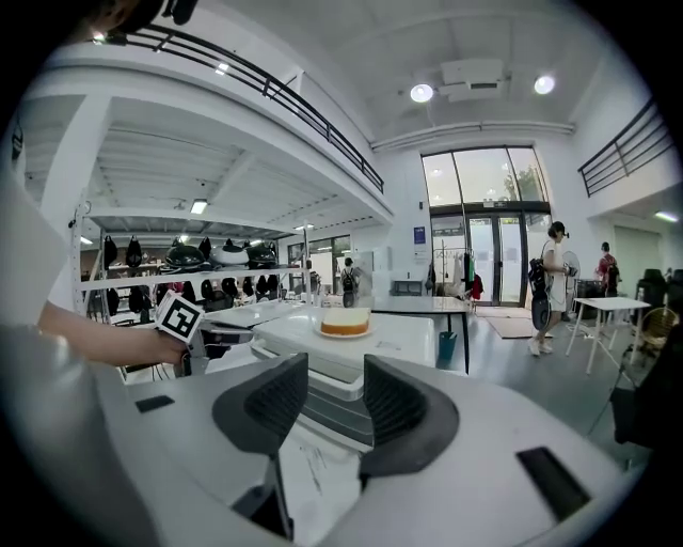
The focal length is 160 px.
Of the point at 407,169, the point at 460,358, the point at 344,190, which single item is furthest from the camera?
the point at 407,169

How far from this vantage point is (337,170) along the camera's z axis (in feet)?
6.803

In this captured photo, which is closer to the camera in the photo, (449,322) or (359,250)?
(449,322)

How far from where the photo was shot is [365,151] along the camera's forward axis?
3.679 m

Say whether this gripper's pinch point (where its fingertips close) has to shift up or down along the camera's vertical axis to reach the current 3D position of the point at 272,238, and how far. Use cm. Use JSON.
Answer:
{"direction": "up", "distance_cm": 54.4}

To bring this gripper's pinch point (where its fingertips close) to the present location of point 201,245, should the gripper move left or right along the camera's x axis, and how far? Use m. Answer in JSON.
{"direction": "left", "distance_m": 1.382}

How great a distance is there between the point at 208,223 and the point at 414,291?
13.968 ft

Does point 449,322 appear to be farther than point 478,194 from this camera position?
No

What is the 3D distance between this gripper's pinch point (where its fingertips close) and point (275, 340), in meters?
0.288

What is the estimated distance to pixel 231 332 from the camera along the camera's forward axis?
0.284 metres

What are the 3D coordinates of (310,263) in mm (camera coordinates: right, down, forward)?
(-341, -139, 1806)

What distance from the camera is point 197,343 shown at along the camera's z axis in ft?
0.736

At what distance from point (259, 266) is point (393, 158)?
4.868 metres

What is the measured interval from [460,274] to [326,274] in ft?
13.550

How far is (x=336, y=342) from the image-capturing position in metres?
0.305

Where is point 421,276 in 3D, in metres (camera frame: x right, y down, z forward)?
(2.114, 0.016, 3.929)

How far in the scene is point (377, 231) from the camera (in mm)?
4473

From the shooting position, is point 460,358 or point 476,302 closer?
point 460,358

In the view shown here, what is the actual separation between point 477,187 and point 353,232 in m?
3.719

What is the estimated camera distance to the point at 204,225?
1069mm

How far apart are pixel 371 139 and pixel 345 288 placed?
4283 mm

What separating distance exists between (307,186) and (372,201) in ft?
4.469

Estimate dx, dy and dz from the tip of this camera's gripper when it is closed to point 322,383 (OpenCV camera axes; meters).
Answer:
(-0.018, 0.103, 0.101)

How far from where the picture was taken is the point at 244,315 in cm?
133.9

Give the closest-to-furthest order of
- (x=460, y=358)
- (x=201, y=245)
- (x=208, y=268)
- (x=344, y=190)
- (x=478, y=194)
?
1. (x=208, y=268)
2. (x=201, y=245)
3. (x=460, y=358)
4. (x=344, y=190)
5. (x=478, y=194)

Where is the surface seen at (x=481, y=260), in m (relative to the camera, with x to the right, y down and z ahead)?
(3.582, -0.390, 3.275)

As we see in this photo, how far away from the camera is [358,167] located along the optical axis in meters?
3.059
